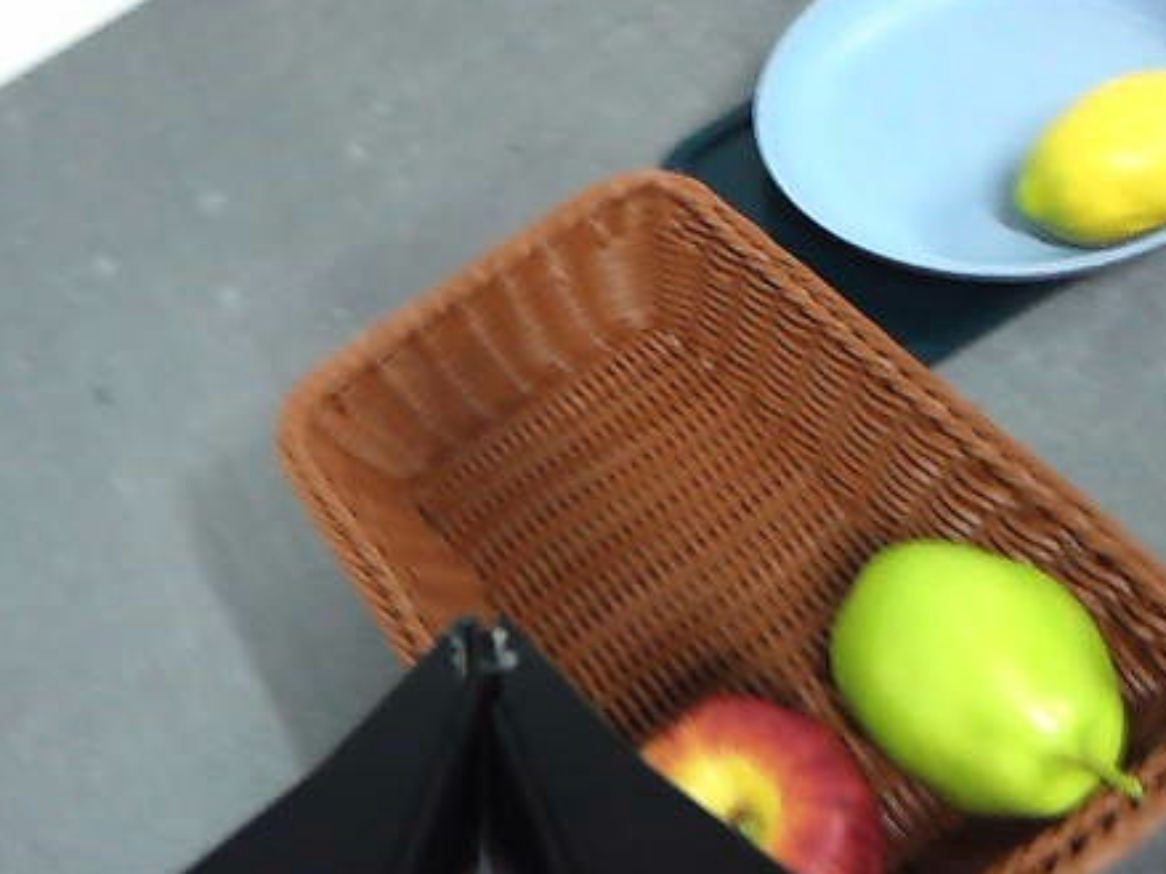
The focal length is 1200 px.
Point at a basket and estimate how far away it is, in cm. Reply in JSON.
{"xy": [413, 468], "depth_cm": 49.3}
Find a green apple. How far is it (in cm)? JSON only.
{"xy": [978, 676], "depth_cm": 32.0}
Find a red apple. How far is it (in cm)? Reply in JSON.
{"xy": [771, 790], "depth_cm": 32.4}
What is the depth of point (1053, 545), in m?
0.366
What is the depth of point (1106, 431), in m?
0.435
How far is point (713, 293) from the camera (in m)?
0.474
